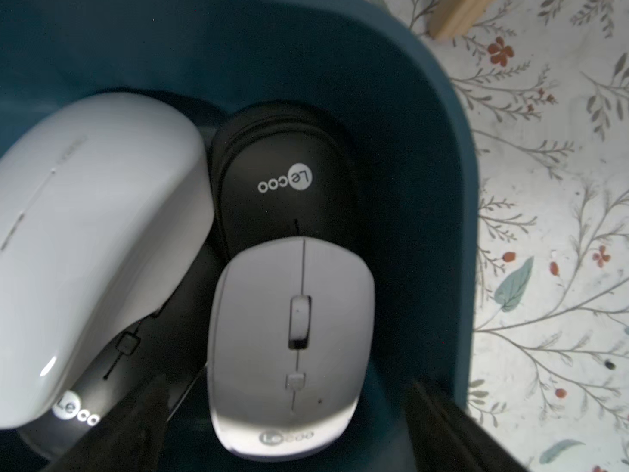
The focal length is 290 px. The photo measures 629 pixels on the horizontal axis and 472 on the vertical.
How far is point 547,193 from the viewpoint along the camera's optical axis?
0.572 feet

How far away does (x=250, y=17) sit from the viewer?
7.4 centimetres

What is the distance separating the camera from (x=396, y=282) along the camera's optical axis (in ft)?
0.383

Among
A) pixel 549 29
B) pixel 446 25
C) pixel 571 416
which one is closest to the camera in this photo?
pixel 446 25

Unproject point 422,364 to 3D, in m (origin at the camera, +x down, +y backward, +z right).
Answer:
(0.041, -0.104, 0.036)

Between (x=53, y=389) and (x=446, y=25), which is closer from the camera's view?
(x=53, y=389)

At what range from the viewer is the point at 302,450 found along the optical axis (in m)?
0.108

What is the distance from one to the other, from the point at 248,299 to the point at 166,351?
1.68 inches

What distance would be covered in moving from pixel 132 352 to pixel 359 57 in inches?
4.67

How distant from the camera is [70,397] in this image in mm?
94

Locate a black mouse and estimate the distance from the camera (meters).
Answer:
(140, 364), 0.101 meters

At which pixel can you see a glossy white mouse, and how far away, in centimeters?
(59, 251), 7.3 centimeters

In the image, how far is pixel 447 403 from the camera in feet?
0.276

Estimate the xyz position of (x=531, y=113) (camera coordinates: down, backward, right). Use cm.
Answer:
(-6.3, -16.7, 11.8)

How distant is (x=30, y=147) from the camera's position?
0.082 metres

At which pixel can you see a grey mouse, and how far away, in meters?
(292, 332), 0.093 meters

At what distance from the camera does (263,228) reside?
0.349 feet

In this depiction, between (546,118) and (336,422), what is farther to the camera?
(546,118)

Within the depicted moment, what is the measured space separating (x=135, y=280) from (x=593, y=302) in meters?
0.245

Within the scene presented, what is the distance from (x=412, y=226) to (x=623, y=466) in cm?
23.5
